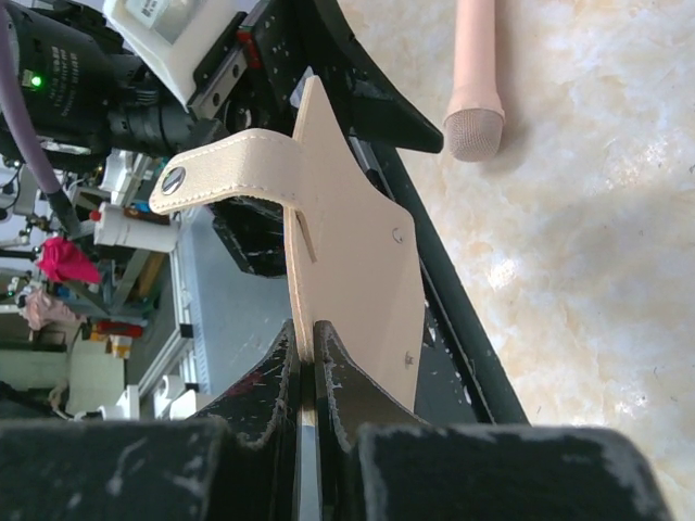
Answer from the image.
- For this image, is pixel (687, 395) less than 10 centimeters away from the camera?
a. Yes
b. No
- b
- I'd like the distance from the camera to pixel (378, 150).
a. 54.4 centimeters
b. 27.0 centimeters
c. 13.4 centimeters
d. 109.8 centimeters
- a
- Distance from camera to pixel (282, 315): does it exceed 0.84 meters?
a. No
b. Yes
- a
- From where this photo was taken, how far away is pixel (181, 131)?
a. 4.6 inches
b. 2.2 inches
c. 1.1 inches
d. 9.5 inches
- d
